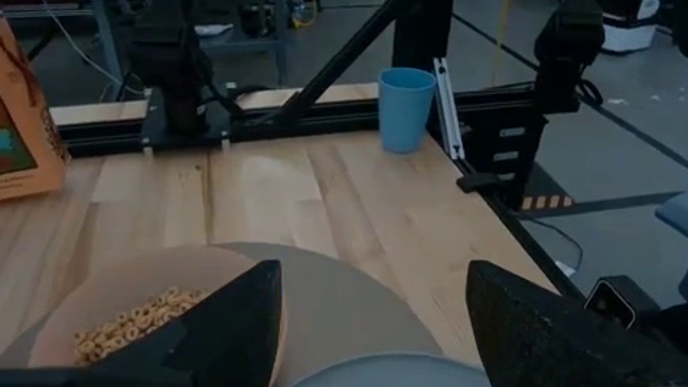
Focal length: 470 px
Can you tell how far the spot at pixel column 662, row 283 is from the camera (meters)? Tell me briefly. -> The depth is 1.70 m.
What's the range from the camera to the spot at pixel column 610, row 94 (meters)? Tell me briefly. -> The depth is 3.17 m.
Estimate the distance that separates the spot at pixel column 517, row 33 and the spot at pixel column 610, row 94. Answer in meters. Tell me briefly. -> Looks like 1.08 m.
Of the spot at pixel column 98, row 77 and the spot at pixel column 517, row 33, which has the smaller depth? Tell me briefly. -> The spot at pixel column 98, row 77 is closer.
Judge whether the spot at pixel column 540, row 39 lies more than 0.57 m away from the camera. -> Yes
